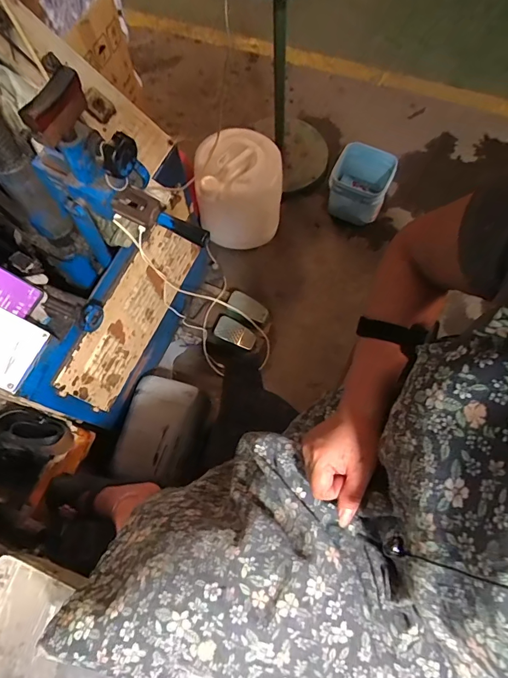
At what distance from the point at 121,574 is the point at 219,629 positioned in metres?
0.140

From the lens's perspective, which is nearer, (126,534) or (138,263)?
(126,534)

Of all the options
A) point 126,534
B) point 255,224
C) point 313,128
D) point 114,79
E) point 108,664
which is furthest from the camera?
point 313,128

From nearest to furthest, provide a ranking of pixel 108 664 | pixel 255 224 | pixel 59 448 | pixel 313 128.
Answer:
pixel 108 664
pixel 59 448
pixel 255 224
pixel 313 128

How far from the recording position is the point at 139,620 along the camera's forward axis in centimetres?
39.8

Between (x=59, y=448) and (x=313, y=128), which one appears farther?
(x=313, y=128)

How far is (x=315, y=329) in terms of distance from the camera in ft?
4.726

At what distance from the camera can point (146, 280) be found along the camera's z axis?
1021mm

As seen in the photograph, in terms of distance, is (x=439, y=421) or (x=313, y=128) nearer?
(x=439, y=421)

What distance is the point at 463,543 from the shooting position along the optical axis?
10.74 inches

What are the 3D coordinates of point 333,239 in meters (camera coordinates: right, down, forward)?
(0.315, -0.395, 1.588)

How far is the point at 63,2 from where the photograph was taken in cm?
103.8

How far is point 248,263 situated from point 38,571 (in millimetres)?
1210

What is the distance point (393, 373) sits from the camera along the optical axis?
46.6cm

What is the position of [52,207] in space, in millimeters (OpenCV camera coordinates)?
(-362, -236, 720)

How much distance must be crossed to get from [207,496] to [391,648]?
300 millimetres

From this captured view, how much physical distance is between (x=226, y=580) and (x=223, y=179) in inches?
49.46

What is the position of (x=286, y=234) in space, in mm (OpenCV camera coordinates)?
(123, -404, 1545)

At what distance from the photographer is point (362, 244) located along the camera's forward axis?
161.6cm

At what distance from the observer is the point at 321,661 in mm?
391

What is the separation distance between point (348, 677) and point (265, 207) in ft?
4.213

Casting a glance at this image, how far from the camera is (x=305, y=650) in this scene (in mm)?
395

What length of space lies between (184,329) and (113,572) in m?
0.998
